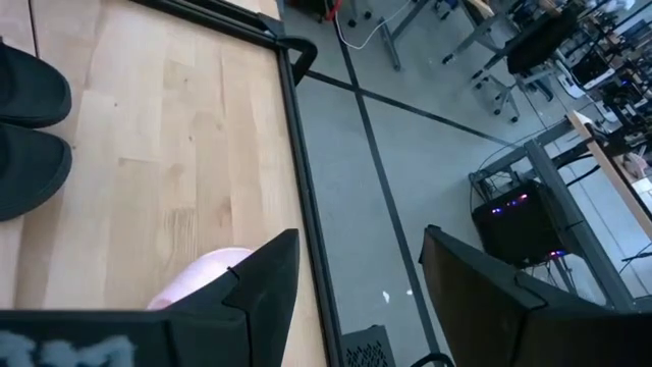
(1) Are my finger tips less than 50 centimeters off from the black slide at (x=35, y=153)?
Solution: yep
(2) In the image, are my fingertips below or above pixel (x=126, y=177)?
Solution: below
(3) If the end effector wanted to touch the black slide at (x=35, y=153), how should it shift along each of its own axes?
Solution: left by 28.8 centimeters, down by 2.4 centimeters, forward by 20.2 centimeters
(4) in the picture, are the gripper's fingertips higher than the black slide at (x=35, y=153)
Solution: nope
